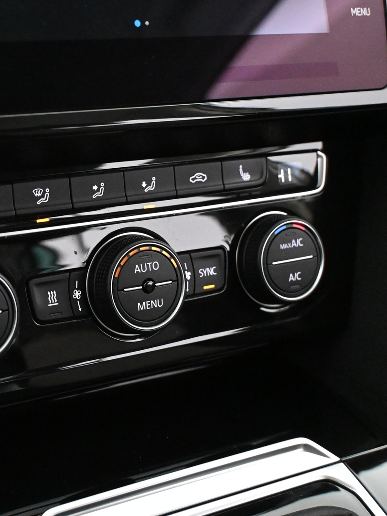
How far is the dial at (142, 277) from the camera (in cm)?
34.6
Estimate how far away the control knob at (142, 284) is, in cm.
34.6
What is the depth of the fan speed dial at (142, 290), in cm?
34.6
